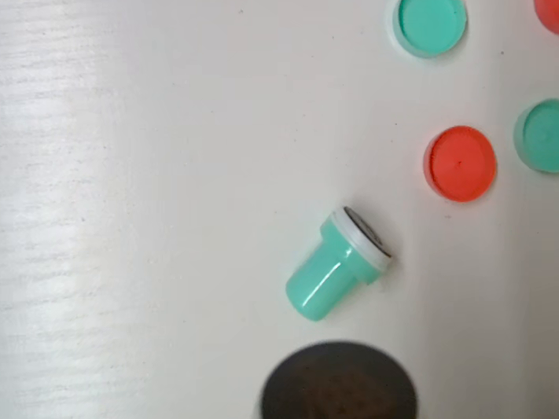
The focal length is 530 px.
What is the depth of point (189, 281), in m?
0.19
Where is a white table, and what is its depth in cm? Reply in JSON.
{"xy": [62, 133], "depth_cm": 18.2}
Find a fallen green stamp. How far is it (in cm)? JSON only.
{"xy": [336, 266], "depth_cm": 17.6}
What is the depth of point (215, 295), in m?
0.19
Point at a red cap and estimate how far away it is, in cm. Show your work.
Position in the image: (459, 165)
Endpoints: (435, 138), (487, 190)
Apparent size = √((487 − 435)² + (190 − 138)²) = 74 px
Actual size ≈ 2.7 cm
Distance = focal length × actual size ÷ apparent size = 530 × 2.7 ÷ 74 = 19.3 cm
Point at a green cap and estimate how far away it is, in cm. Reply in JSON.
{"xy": [549, 136], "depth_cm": 20.6}
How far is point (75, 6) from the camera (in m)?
0.18
